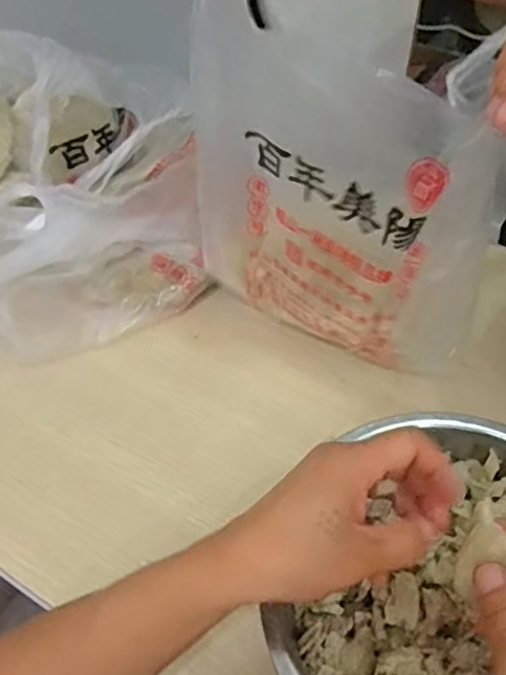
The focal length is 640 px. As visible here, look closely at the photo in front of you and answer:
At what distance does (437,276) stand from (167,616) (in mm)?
287

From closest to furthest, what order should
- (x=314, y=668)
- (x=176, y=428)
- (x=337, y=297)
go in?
(x=314, y=668), (x=337, y=297), (x=176, y=428)

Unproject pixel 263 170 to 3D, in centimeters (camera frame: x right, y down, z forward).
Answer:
(0.9, -12.7, 50.5)

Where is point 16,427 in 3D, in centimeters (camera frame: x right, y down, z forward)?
(-21.4, 8.3, 59.5)

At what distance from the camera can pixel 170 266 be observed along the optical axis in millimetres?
632

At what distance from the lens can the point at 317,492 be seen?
0.314 meters

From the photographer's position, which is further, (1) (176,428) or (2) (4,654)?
(1) (176,428)

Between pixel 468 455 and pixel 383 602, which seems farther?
pixel 468 455

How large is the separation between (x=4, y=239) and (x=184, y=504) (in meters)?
0.300

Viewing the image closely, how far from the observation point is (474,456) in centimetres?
45.1

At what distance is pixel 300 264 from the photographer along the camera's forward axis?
1.741 ft

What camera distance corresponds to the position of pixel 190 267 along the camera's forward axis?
0.635 metres

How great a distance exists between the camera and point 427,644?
0.374 meters

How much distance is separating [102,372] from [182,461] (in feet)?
0.418

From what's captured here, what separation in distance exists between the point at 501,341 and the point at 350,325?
17.3 centimetres

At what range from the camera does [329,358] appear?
618 millimetres

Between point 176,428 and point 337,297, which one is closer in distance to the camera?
point 337,297

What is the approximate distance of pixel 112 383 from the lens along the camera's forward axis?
0.614 meters

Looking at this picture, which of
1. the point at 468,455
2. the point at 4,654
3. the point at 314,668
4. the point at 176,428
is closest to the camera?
the point at 4,654

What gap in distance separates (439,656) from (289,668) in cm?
9.4

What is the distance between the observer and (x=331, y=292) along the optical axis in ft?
1.726

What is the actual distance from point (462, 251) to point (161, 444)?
0.304 meters

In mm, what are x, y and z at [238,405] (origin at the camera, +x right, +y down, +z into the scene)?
(-13, 63, 588)
